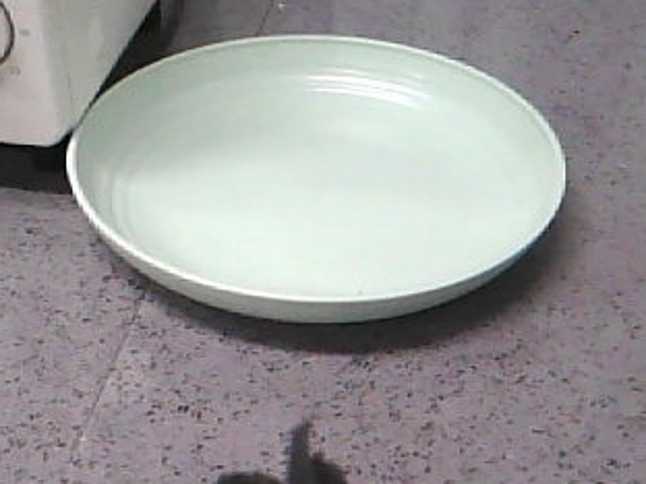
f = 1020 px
[request] Give the depth of the spot at pixel x=338, y=290 relative to the camera. I need it in mm. No need to be exact. Reply in plain English.
[reply] I'd say 374 millimeters.
[request] Give the depth of the spot at pixel x=119, y=251 relative to the camera. I need it in mm. No need to be exact. Reply in plain English.
[reply] I'd say 361 millimeters.
[request] Give the depth of the spot at pixel x=40, y=162 relative to the camera. I need it in mm. No need to be exact. Reply in plain English.
[reply] I'd say 432 millimeters.
